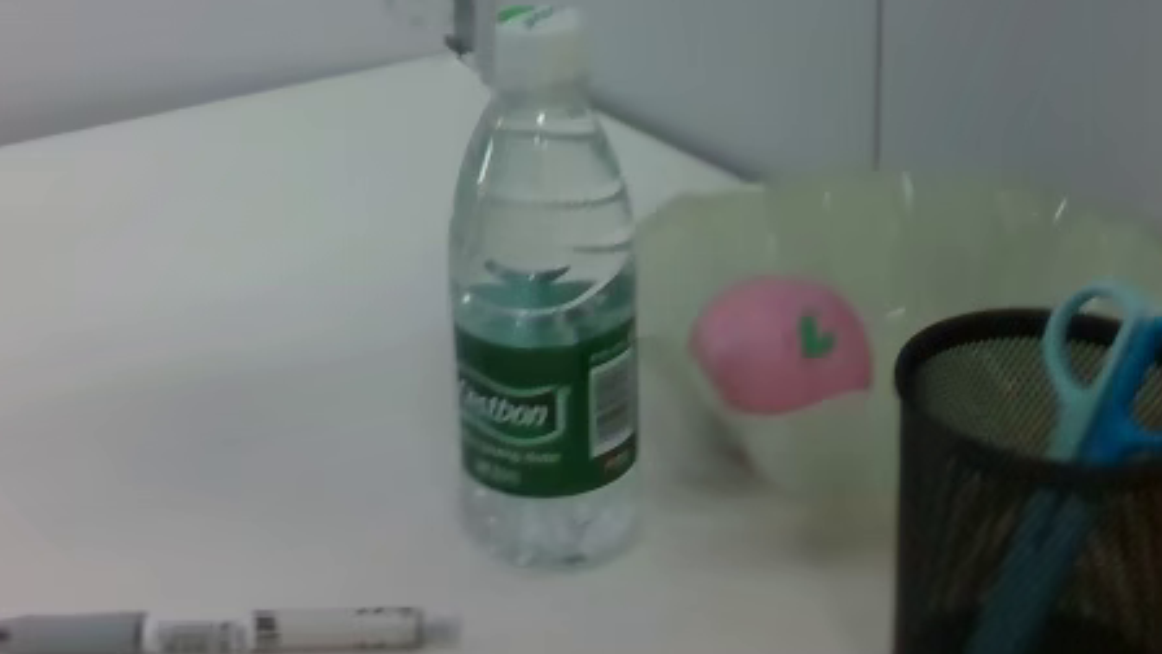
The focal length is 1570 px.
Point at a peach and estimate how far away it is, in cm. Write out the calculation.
Pixel: (782, 346)
Opposite edges: (700, 368), (861, 319)
Apparent size = sqrt((861 - 700)**2 + (368 - 319)**2) = 168 px
True size ~ 6.2 cm
Depth = focal length * true size / apparent size = 1570 * 6.2 / 168 = 57.9 cm
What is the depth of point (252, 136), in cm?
92.3
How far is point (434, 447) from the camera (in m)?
0.588
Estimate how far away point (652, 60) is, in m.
0.899
